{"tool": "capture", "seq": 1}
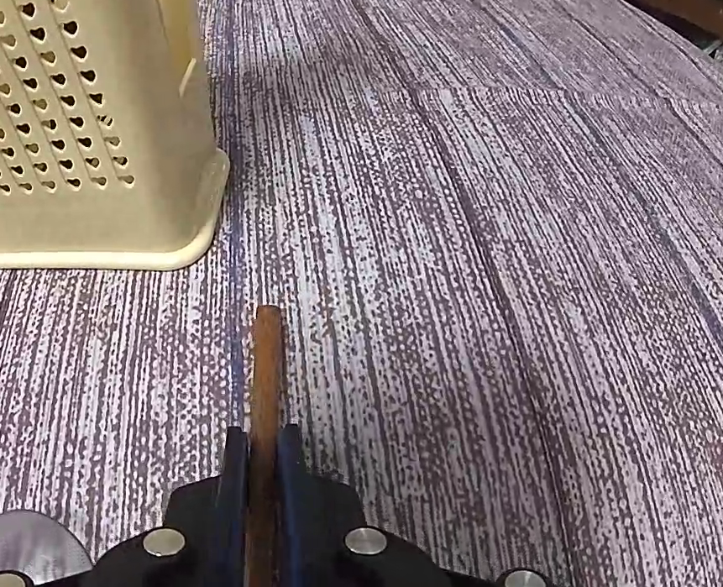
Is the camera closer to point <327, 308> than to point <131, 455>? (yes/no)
No.
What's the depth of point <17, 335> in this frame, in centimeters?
About 14.2 cm.
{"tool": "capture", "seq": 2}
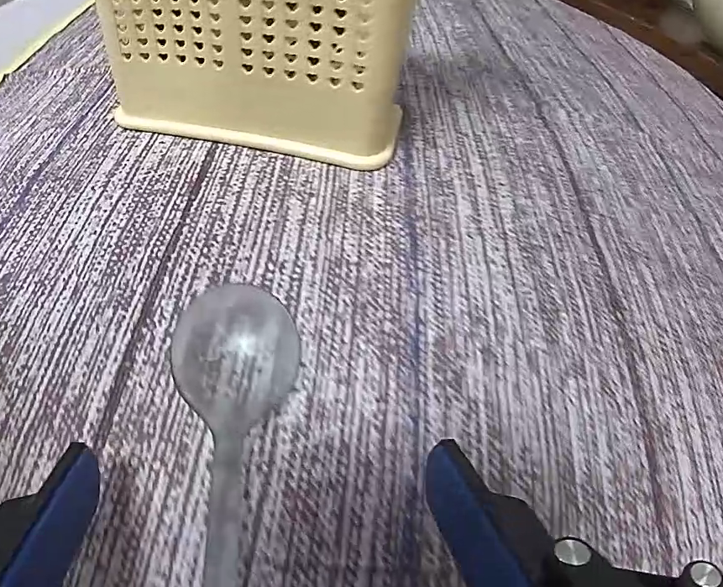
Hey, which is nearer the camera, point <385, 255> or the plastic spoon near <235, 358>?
The nearer one is the plastic spoon near <235, 358>.
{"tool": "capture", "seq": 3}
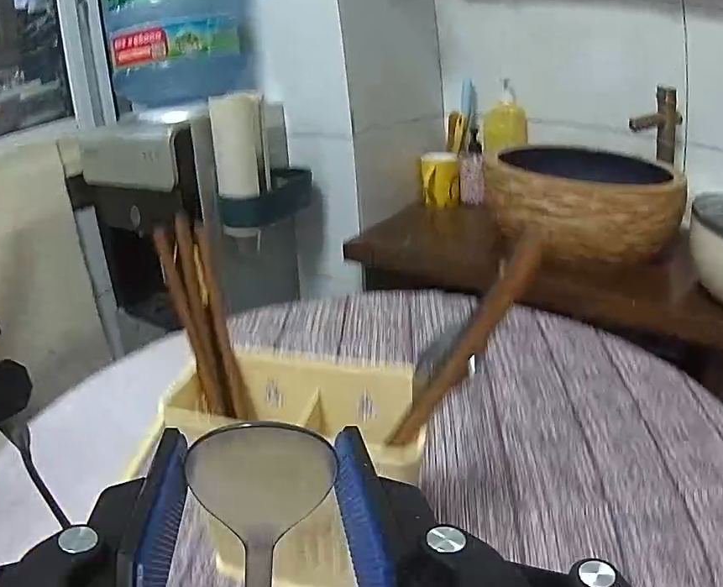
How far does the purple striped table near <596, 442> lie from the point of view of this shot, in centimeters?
That's 43.8 cm.
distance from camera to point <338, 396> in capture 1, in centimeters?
Point <338, 396> in capture 1 sits about 13.8 cm away.
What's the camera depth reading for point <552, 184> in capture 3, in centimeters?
It's roughly 72.2 cm from the lens.
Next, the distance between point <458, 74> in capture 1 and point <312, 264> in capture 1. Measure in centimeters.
~14.5 cm
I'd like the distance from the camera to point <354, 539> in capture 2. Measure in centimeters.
Close to 11.7 cm.
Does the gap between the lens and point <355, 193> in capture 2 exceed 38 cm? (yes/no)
No.
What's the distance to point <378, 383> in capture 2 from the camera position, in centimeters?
It's about 14.8 cm away.
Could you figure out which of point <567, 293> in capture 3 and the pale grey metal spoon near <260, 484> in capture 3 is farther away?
Point <567, 293> in capture 3 is farther.
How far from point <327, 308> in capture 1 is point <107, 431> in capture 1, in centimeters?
Estimated: 7.3 cm.
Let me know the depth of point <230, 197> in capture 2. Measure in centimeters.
About 19.1 cm from the camera.
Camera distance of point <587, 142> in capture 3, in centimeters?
About 104.3 cm from the camera.
